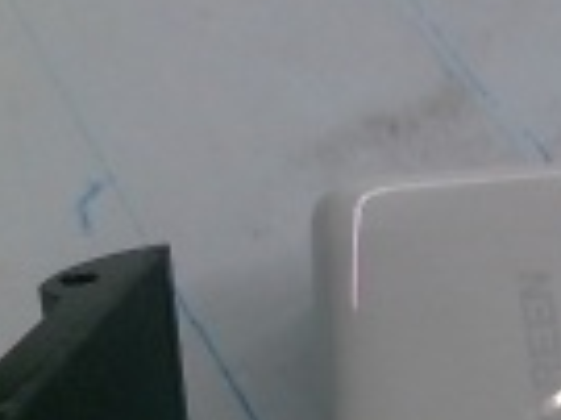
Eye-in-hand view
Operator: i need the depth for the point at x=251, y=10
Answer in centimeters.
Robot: About 15.3 centimeters.
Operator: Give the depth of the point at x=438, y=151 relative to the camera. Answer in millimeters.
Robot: About 134 millimeters.
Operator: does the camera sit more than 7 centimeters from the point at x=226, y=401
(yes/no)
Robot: Yes.
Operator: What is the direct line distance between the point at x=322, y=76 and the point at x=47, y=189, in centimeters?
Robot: About 4.4 centimeters.
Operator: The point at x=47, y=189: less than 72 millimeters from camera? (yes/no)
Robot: No.
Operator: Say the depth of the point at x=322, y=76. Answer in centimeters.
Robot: About 14.4 centimeters.
